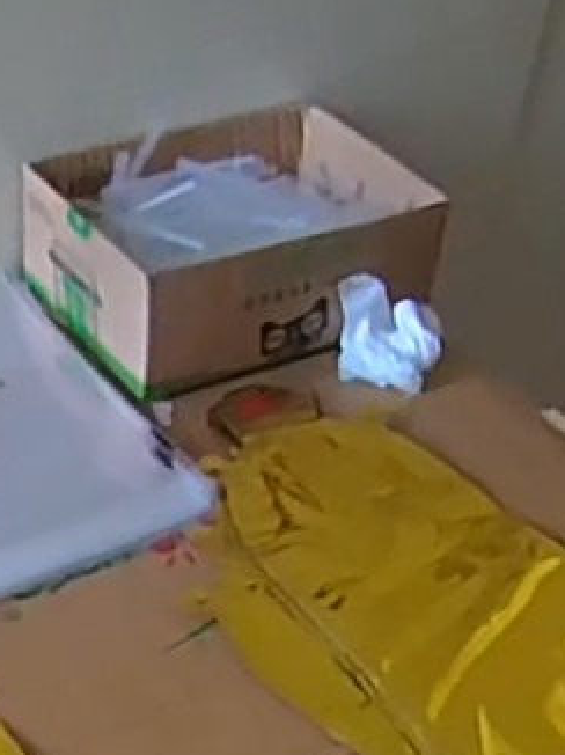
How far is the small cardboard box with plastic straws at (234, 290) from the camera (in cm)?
68.6
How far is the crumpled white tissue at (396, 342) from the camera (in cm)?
66.0
